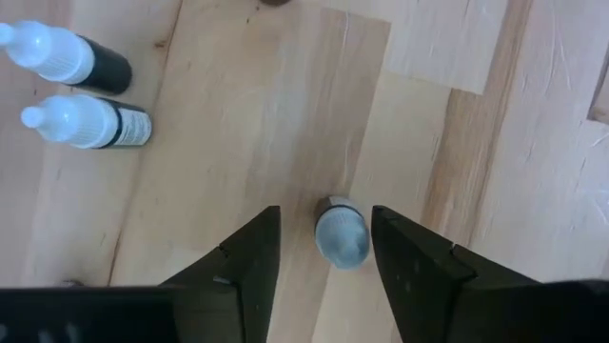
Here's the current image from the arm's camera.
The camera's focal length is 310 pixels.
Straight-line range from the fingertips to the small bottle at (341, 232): 1.3cm.
